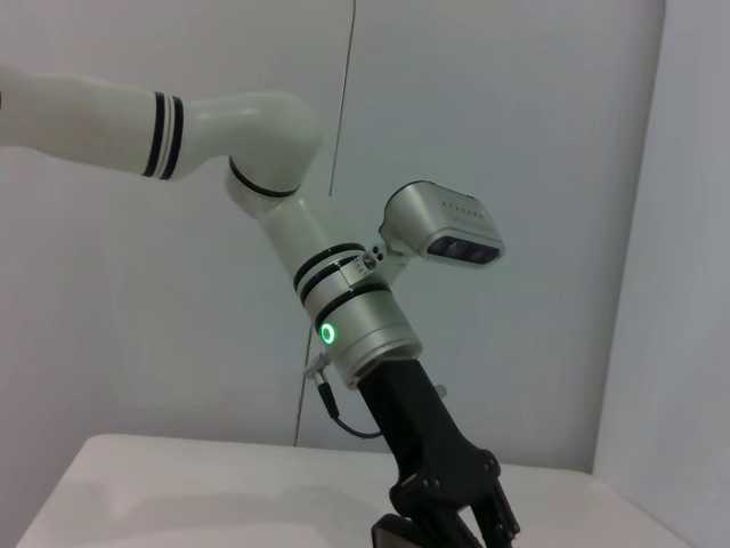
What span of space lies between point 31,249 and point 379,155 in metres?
0.35

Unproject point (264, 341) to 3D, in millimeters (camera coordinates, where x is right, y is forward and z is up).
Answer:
(-113, 718, -68)

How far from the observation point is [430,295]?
74.7cm

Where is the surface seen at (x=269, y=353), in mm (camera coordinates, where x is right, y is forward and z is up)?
(-108, 721, -81)

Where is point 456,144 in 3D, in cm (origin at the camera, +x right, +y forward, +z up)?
(8.9, 73.2, 14.0)

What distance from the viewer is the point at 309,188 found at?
2.334 ft

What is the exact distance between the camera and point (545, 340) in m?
0.78

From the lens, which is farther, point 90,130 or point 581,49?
point 581,49

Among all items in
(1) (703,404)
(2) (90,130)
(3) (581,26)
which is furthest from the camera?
(3) (581,26)

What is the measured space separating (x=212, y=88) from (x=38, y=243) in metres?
0.22

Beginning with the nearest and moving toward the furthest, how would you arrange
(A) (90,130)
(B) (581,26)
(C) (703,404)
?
(A) (90,130), (C) (703,404), (B) (581,26)

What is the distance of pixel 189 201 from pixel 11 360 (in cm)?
23.0

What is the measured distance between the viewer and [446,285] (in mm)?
750

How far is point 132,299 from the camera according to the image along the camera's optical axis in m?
0.69

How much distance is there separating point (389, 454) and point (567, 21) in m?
0.50

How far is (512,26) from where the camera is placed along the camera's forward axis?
727 mm

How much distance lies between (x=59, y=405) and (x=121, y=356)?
76 mm

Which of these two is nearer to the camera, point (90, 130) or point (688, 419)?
point (90, 130)

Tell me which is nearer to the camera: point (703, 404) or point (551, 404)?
point (703, 404)

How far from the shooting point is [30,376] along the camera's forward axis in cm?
68.2

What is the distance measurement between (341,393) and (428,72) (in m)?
0.35

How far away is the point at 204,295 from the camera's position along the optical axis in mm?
701

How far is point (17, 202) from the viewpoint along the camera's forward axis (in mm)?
659
